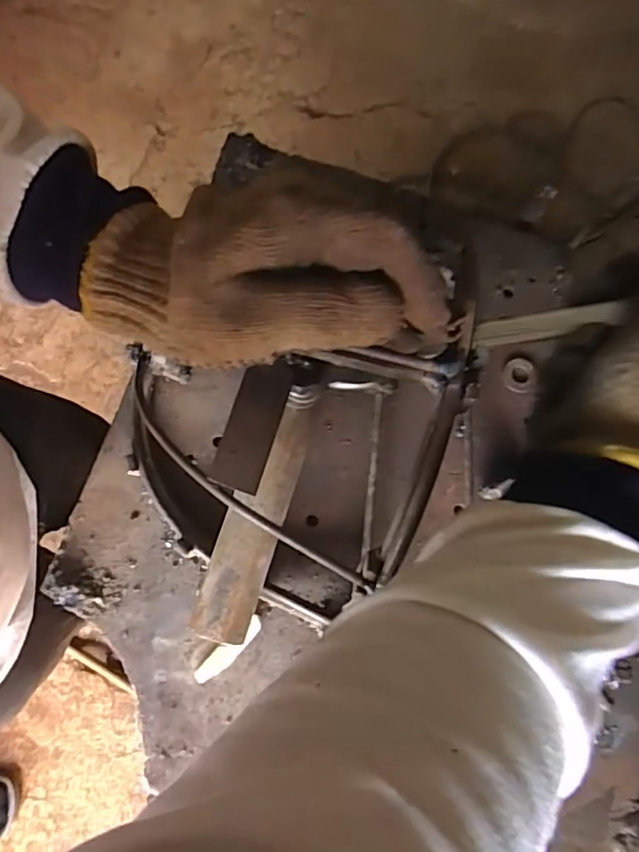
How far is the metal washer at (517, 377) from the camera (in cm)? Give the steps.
Endpoints: (518, 356), (518, 393)
Real size ~ 2.6 cm
Size in pixels = 393 - 356 = 37 px
Focal length ~ 550 px
Distance from the camera = focal length * real size / size in pixels = 550 * 2.6 / 37 = 38.6 cm
